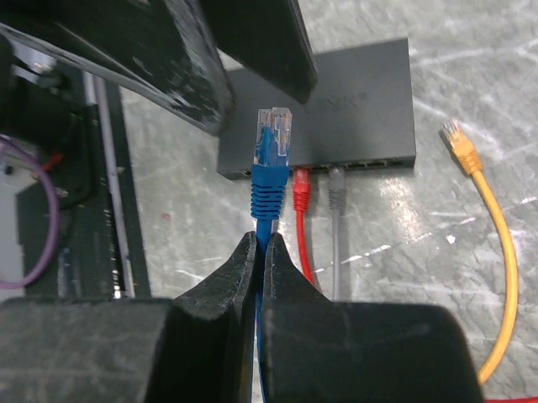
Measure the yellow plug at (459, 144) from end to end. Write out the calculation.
True span ~ 4.5 cm
Edge pixels: (445, 122), (477, 171)
Span in the image = sqrt((477 - 445)**2 + (171 - 122)**2) = 59 px
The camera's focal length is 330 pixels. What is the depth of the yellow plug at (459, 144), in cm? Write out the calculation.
Depth = focal length * true span / span in the image = 330 * 4.5 / 59 = 25.2 cm
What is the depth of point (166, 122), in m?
0.348
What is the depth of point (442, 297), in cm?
22.8
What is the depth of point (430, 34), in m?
0.276
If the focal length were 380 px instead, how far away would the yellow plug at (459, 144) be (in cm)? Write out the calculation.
Depth = focal length * true span / span in the image = 380 * 4.5 / 59 = 29.0 cm
